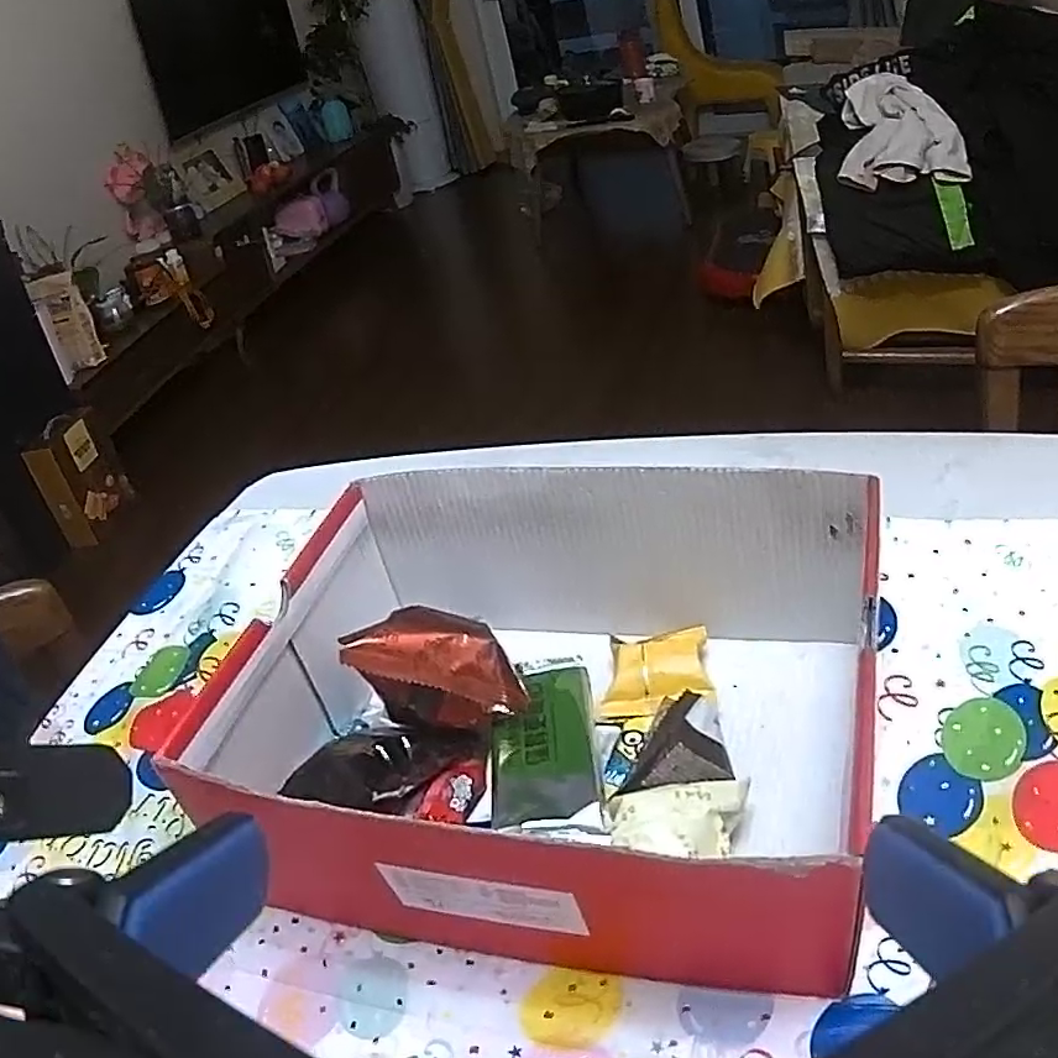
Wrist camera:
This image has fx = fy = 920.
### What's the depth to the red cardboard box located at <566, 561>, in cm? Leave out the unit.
50.0

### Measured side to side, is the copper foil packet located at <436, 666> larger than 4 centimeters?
Yes.

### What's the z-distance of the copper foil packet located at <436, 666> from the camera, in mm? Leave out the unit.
403

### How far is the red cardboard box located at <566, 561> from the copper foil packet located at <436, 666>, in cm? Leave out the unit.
12.3

